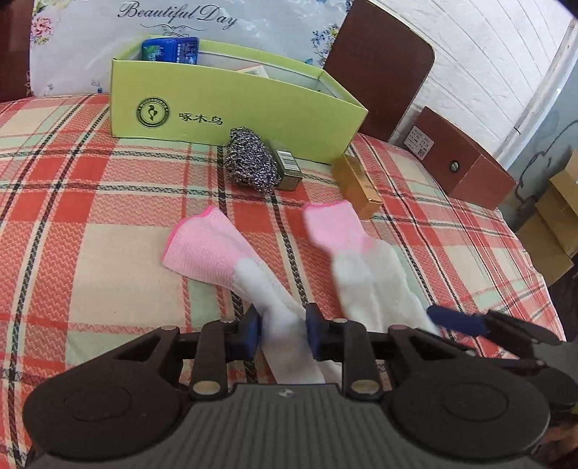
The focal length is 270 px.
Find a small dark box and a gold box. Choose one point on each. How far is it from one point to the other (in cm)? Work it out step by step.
Small dark box: at (287, 169), depth ≈ 25.3 cm
Gold box: at (358, 187), depth ≈ 28.1 cm
Difference in the image plane ≈ 7.8 cm
Depth difference = 28.1 - 25.3 = 2.8 cm
Straight-line distance = sqrt(difference in the image plane^2 + depth difference^2) = sqrt(7.8^2 + 2.8^2) = 8.3 cm
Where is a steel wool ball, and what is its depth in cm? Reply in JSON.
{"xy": [249, 162], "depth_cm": 22.2}
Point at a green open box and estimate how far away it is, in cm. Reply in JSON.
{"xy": [231, 104], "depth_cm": 23.5}
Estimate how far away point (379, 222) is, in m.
0.300
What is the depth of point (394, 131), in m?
0.491
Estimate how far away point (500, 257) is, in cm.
41.1
